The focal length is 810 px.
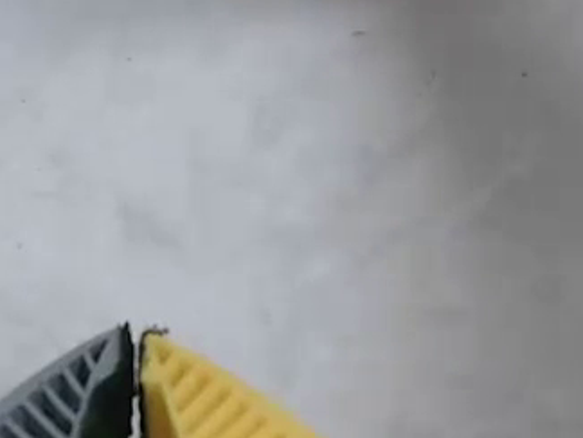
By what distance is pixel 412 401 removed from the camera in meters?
0.158

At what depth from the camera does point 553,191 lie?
17.3 cm

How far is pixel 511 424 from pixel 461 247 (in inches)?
1.39

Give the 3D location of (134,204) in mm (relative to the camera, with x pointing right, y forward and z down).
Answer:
(-35, 178, -3)

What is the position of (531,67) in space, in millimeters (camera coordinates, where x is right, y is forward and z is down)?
(51, 184, -33)

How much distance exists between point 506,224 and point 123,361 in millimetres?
86

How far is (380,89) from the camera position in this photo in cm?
18.5

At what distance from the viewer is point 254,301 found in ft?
0.550

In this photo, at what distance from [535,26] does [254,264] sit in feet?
0.270

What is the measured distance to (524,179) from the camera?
0.175 metres

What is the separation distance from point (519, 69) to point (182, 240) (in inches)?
3.23

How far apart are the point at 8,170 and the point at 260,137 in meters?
0.059

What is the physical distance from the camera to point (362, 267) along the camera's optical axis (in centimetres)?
16.9

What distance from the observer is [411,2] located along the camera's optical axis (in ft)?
0.634

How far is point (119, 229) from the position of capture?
0.176m

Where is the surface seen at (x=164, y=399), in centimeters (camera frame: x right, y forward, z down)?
(-1.8, 11.8, 2.6)

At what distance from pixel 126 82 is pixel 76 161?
23mm

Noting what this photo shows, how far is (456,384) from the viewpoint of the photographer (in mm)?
159
